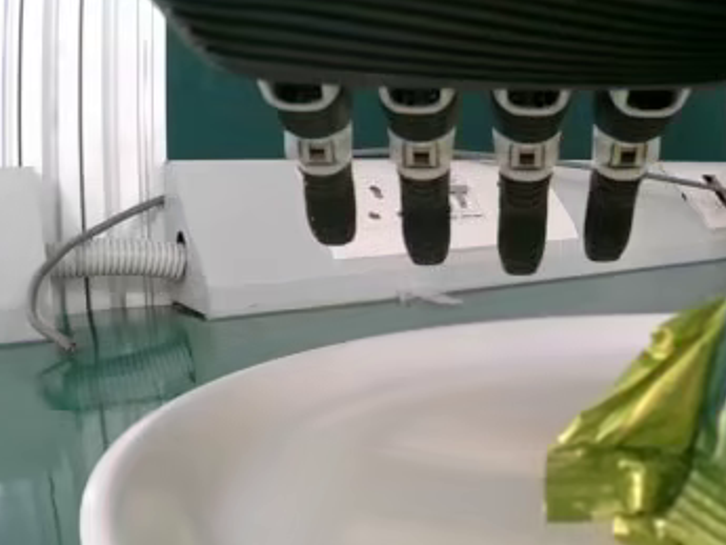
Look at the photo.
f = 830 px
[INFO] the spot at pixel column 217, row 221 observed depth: 47.4 cm
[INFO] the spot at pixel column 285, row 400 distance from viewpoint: 21.6 cm
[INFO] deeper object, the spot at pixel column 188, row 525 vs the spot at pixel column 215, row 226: The spot at pixel column 215, row 226
